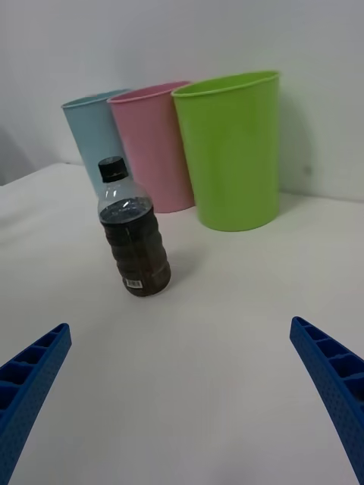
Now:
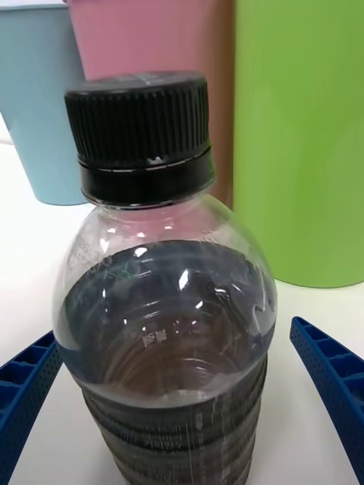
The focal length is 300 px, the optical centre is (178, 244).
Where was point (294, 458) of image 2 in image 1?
[187, 283]
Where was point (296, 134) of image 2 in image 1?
[200, 157]
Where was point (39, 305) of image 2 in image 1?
[97, 243]
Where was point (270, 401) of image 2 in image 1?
[186, 269]
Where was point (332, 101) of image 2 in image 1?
[208, 144]
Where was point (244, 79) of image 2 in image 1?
[182, 134]
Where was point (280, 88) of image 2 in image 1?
[190, 139]
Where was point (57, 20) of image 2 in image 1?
[106, 104]
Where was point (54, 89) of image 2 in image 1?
[105, 136]
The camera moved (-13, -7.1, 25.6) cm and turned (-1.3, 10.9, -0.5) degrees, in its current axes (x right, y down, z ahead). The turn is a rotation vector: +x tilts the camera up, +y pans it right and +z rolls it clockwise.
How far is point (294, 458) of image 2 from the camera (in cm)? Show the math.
In image 1: (187, 283)
Lens distortion: too large to triangulate
Estimated depth: about 15.9 cm
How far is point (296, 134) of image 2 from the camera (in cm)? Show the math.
In image 1: (200, 157)
Lens distortion: small
Corrected for the turn = (200, 157) rotated by (1.3, -10.9, 0.5) degrees = (143, 149)
Disparity in x = 143 - 296 = -153 px
Pixels from centre = 143 - 178 = -35 px
Depth = (focal length * move right - pixels from centre * move ahead) / disparity = (300 * (-13) - (-35) * 25.6) / (-153) = (-3900 - (-896)) / (-153) = -3004 / (-153) = 19.6 cm
